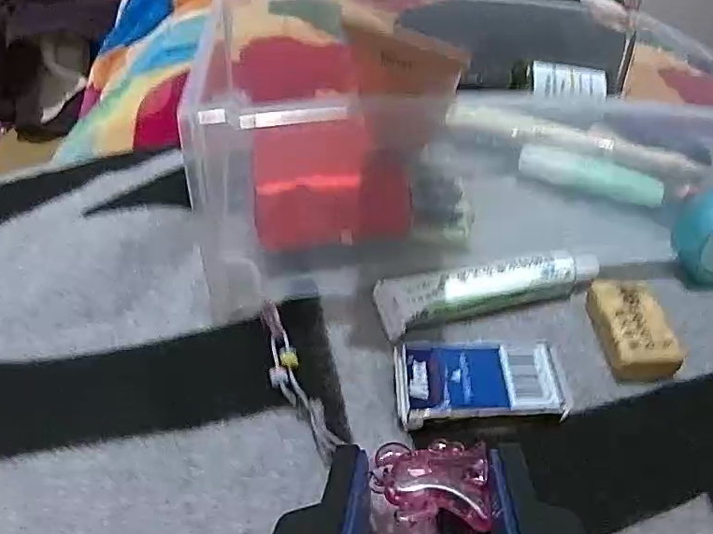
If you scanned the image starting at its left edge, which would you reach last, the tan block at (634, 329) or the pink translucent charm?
the tan block

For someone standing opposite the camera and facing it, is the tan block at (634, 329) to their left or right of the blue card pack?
left

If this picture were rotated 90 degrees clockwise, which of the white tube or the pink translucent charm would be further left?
the pink translucent charm

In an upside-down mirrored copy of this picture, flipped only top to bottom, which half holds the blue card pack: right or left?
right

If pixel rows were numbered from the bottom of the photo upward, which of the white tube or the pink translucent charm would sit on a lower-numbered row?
the pink translucent charm

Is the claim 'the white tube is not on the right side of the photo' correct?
no

